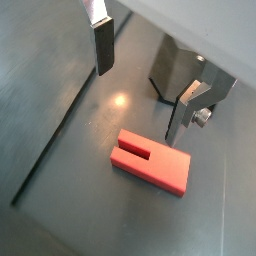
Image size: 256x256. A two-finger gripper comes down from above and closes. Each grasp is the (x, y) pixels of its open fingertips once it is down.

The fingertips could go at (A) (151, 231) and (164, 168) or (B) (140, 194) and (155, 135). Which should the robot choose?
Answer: B

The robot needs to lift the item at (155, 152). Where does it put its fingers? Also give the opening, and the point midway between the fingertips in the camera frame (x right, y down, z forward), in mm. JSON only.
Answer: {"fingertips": [[141, 190], [155, 139]], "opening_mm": 63, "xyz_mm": [34, 35, 218]}

